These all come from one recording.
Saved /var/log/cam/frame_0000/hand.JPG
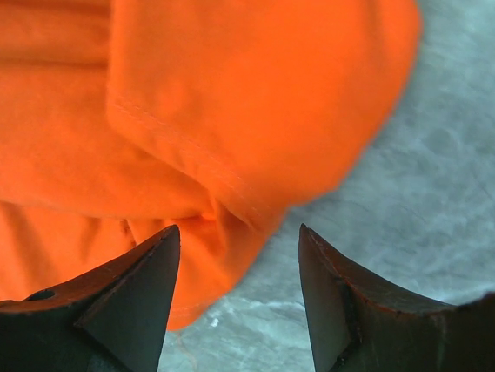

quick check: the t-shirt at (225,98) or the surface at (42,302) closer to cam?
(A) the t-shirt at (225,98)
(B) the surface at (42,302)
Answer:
B
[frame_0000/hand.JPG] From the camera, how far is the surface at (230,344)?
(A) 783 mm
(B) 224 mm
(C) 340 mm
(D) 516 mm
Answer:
B
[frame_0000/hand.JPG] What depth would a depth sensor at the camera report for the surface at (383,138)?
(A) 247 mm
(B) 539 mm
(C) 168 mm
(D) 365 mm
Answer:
C
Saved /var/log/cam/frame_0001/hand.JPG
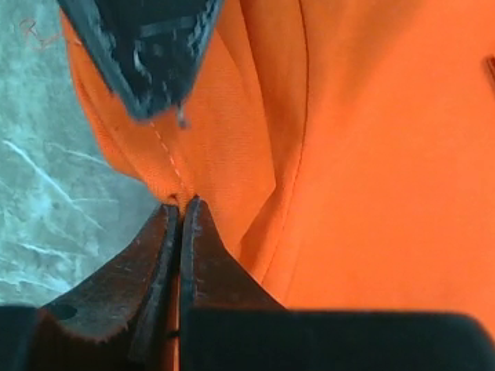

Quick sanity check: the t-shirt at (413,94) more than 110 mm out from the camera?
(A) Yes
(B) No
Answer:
A
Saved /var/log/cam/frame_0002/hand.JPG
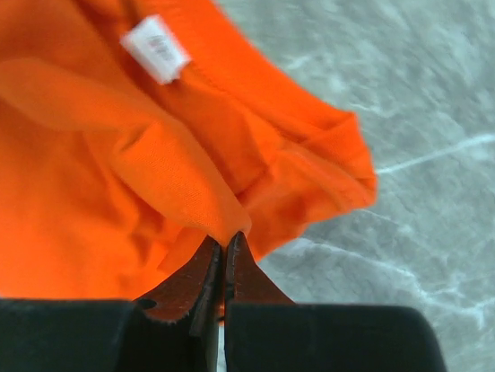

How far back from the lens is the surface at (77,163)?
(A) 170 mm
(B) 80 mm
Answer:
A
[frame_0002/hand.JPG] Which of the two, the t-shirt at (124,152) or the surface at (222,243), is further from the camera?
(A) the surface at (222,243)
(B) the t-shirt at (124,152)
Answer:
B
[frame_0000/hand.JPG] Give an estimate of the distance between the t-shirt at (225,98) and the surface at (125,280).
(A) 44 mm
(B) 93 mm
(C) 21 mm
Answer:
B
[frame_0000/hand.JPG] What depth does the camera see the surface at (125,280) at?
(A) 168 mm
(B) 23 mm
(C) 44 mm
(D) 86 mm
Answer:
D
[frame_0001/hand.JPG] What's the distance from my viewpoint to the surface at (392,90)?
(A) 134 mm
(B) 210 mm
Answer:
B
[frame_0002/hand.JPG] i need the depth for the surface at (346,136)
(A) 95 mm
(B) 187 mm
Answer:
B
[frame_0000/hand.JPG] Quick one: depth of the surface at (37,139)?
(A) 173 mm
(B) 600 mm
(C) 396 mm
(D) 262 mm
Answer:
A
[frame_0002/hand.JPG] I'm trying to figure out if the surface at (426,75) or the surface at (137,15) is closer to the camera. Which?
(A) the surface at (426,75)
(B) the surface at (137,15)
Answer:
B
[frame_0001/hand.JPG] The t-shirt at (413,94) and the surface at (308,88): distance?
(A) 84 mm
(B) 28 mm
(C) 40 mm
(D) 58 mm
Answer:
C
